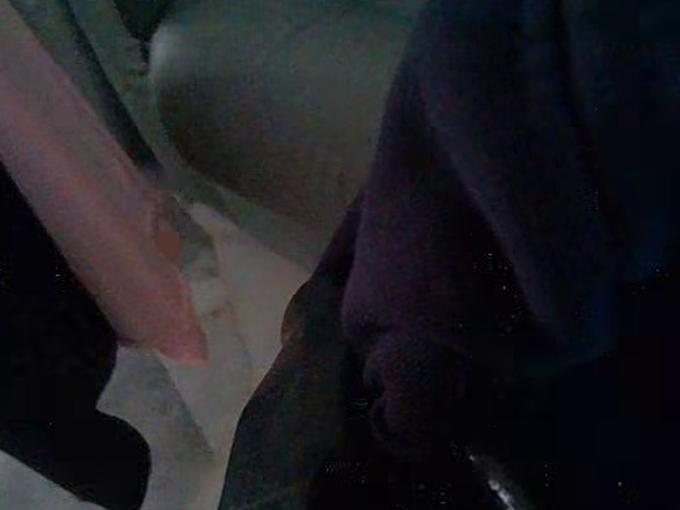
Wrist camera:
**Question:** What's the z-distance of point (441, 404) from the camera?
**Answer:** 56 millimetres from the camera.

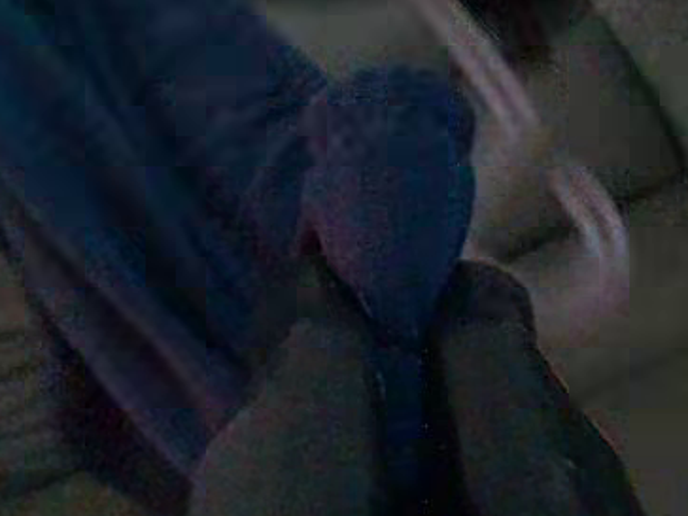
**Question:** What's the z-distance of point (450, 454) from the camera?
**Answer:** 65 millimetres from the camera.

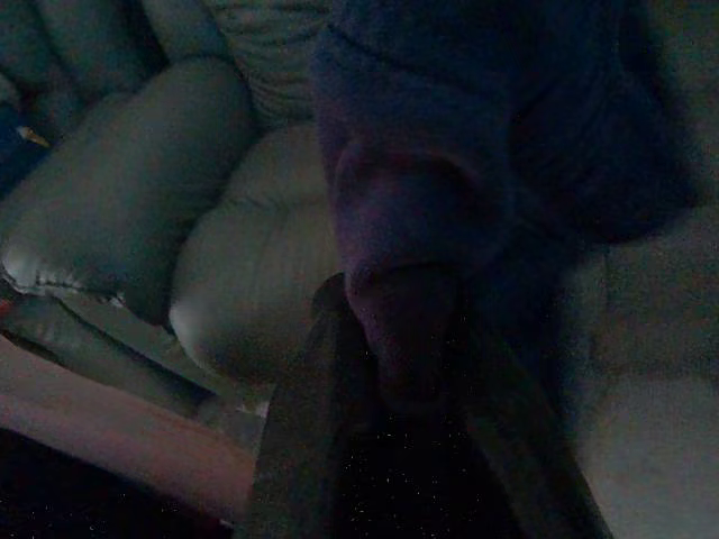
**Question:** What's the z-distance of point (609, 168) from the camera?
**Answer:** 89 millimetres from the camera.

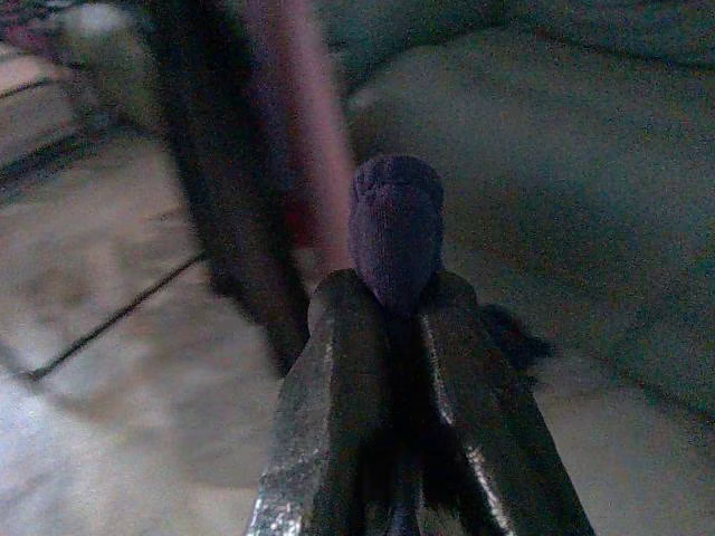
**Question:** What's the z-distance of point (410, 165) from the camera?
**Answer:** 78 millimetres from the camera.

